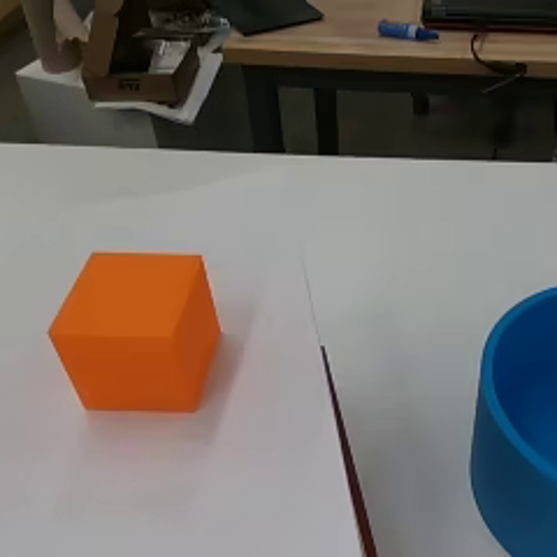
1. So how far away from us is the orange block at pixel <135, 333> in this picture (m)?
About 0.283 m.
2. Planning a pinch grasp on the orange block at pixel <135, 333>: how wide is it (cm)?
That'd be about 7.5 cm.
